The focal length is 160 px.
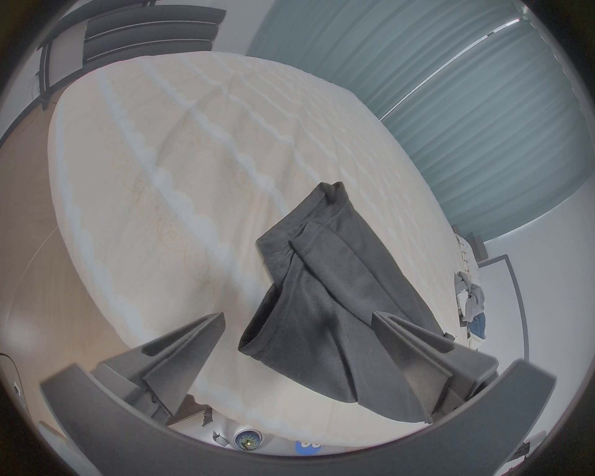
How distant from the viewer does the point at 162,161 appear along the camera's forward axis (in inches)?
3.95

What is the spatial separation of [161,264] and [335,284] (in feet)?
0.434

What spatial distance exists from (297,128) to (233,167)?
15.2 cm

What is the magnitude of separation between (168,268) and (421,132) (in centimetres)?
169.7

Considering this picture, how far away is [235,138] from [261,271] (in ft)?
0.468

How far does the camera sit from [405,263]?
257 millimetres

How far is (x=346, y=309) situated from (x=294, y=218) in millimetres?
97

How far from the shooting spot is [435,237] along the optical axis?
0.482 metres

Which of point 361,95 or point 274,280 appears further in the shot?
point 361,95

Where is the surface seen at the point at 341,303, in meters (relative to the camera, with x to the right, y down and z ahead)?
(0.040, 0.057, 0.132)

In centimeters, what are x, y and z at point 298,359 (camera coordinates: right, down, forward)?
(0.2, 9.0, 10.1)

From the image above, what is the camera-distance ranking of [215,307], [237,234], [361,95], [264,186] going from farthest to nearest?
[361,95] > [264,186] > [237,234] > [215,307]

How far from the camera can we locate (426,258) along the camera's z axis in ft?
1.117

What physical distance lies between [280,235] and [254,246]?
0.026 metres

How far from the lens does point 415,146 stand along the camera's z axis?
107.4 cm

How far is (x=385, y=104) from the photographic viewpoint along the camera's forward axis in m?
0.980

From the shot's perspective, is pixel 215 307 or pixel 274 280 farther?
pixel 274 280

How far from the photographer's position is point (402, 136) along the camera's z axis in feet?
3.562

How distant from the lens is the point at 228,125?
6.00 inches

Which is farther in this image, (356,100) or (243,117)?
(356,100)

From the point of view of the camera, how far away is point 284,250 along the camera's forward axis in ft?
0.437

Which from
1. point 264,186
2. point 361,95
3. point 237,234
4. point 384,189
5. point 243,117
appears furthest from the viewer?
point 361,95

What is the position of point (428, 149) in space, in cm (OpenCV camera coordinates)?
(114.0, -76.3, 102.4)
